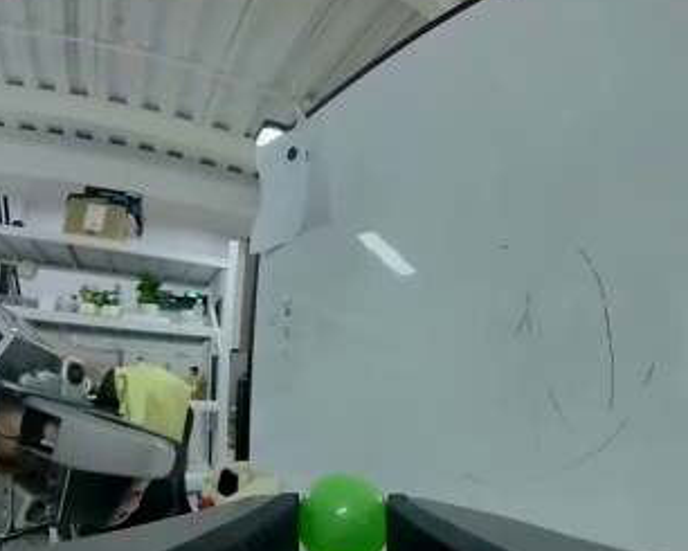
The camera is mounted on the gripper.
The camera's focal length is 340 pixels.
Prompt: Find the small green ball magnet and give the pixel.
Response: x=347, y=522

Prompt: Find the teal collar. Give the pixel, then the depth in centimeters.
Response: I can't answer that: there isn't a teal collar in the photo.

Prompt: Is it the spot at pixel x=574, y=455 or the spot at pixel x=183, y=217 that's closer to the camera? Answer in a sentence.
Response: In this photo, of the spot at pixel x=574, y=455 and the spot at pixel x=183, y=217, the one closer to the camera is the spot at pixel x=574, y=455.

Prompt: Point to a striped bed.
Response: I don't see the striped bed anywhere in the frame.

